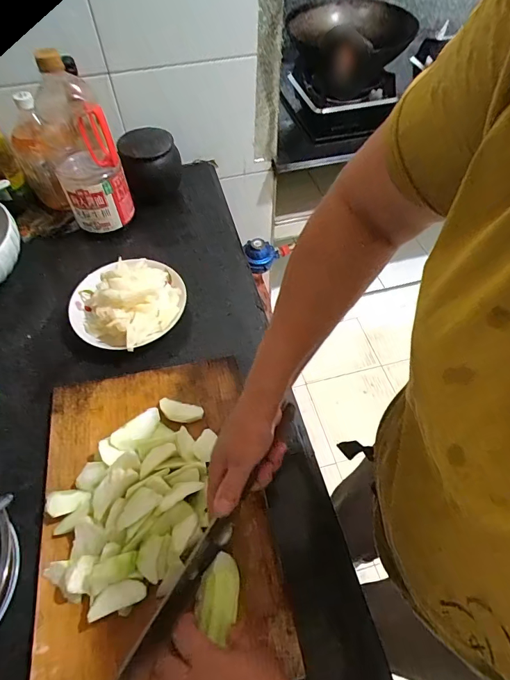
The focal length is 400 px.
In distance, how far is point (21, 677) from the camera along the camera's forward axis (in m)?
0.42

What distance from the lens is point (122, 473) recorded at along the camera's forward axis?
1.496 feet

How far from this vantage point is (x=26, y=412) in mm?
572

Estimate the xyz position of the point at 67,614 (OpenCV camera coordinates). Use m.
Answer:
(-0.196, 0.286, 0.413)

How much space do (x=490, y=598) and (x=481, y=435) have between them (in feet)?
0.29

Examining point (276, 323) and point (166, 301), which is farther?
point (166, 301)

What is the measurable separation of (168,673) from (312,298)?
34.6 cm

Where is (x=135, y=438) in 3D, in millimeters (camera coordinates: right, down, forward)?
(-150, 123, 498)

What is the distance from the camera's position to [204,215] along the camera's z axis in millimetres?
792

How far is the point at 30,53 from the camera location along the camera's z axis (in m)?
0.56

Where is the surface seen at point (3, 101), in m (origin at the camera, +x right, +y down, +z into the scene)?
(-0.419, -0.396, 0.660)

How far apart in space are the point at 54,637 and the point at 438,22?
168.5 centimetres

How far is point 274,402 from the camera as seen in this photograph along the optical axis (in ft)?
1.26

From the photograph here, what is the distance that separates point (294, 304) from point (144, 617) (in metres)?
0.36

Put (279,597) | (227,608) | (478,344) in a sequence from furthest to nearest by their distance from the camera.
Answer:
(279,597), (227,608), (478,344)

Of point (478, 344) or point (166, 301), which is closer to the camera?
point (478, 344)

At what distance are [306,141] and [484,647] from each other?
1.05 metres

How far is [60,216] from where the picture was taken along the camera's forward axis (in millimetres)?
779

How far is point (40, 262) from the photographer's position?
71.2 cm

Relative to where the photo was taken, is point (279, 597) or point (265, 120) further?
point (265, 120)

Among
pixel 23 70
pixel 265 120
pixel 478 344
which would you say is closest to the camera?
pixel 478 344

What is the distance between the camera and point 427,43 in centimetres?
117.2

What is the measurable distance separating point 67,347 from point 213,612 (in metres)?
0.43
